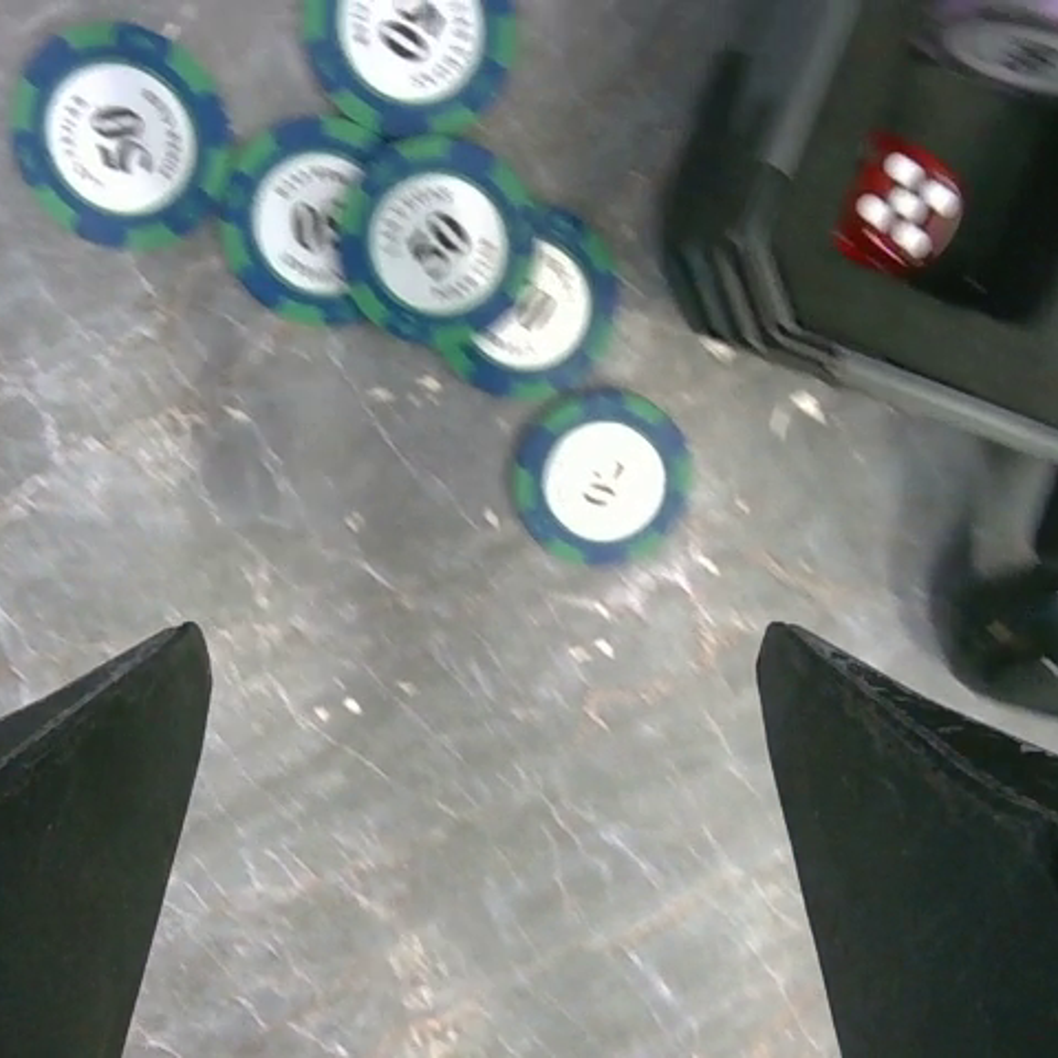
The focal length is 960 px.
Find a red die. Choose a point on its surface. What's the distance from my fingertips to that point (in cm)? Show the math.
Where the fingertips would meet: pixel (483, 651), depth ≈ 14.9 cm
Red die: pixel (898, 225), depth ≈ 15.9 cm
Ahead = object depth - fingertip depth = 15.9 - 14.9 = 1.0 cm
Right of the fingertips ≈ 6.9 cm
Down from the fingertips ≈ -7.0 cm
Distance = sqrt(ahead^2 + right^2 + down^2) = sqrt(1.0^2 + 6.9^2 + (-7.0)^2) = 9.9 cm
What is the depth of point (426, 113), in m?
0.184
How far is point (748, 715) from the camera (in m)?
0.239
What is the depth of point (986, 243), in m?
0.170
